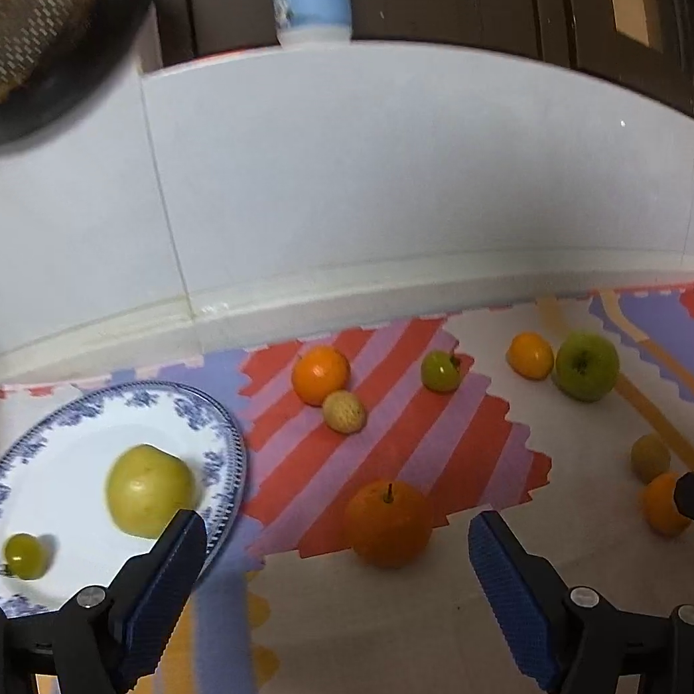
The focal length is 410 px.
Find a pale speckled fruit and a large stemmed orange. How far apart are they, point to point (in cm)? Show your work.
Pale speckled fruit: pixel (344, 412), depth ≈ 24.4 cm
Large stemmed orange: pixel (389, 523), depth ≈ 17.0 cm
Difference in the image plane ≈ 5.0 cm
Depth difference = 24.4 - 17.0 = 7.4 cm
Distance = sqrt(difference in the image plane^2 + depth difference^2) = sqrt(5.0^2 + 7.4^2) = 8.9 cm
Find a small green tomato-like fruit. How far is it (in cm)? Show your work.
Location: (440, 370)
Edges: (441, 351), (441, 394)
Size in pixels = 394 - 351 = 43 px
Physical size ≈ 2.9 cm
Depth = focal length * physical size / size in pixels = 410 * 2.9 / 43 = 27.7 cm
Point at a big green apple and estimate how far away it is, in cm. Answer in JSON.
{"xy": [586, 365], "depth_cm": 24.3}
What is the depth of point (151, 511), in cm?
17.9
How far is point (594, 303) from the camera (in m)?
0.350
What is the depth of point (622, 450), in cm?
22.6
